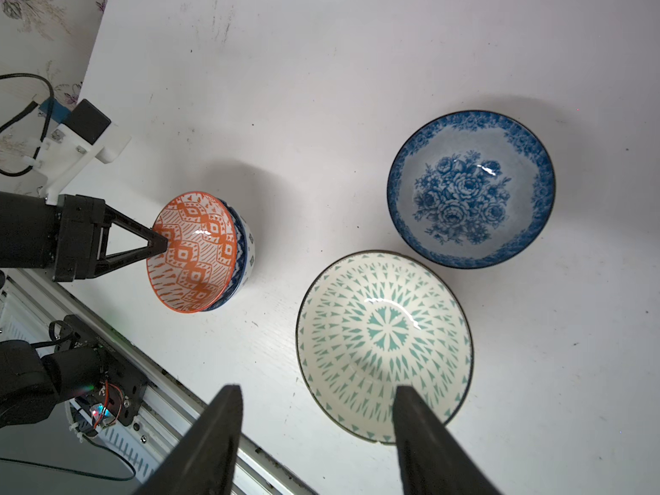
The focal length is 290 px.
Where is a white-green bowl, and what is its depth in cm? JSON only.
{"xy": [384, 332], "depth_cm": 23.6}
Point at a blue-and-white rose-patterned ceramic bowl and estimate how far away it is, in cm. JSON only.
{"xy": [472, 180], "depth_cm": 26.2}
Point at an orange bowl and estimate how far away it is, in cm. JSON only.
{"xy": [188, 272], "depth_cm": 33.6}
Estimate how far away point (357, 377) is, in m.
0.228
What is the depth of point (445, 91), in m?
0.287
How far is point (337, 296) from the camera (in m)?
0.232
